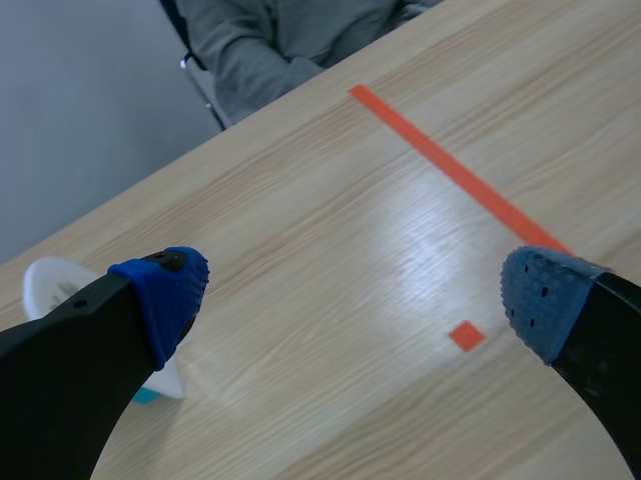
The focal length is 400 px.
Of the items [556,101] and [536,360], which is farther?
[556,101]

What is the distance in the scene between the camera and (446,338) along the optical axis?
306 millimetres

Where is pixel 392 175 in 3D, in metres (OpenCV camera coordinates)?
(0.071, -0.075, 0.408)

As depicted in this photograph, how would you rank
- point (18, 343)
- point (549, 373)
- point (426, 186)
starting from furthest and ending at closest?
point (426, 186) > point (549, 373) > point (18, 343)

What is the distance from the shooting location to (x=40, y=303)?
0.228 m

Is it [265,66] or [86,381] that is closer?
[86,381]

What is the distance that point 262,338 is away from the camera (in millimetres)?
349

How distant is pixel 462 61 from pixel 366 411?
1.364 ft

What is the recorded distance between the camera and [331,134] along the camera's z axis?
46.5 centimetres

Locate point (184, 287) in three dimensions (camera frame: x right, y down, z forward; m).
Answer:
(-0.035, 0.010, 0.100)

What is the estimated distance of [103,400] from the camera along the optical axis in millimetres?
78

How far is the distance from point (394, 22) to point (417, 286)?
0.582 meters

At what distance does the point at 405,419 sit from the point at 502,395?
2.77 inches

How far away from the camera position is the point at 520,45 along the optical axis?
461 mm

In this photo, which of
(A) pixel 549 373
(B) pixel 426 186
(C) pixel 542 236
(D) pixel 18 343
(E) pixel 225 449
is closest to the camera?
(D) pixel 18 343

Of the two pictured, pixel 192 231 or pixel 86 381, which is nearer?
pixel 86 381

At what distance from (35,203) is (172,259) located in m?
0.960

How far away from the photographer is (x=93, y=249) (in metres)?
0.470

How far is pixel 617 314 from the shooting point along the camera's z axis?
76 mm

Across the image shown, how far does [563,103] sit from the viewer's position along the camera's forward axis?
40.0cm

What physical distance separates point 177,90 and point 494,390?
3.041 feet

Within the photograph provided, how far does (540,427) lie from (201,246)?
1.130 ft

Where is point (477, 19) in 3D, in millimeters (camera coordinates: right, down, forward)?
(200, -299, 508)
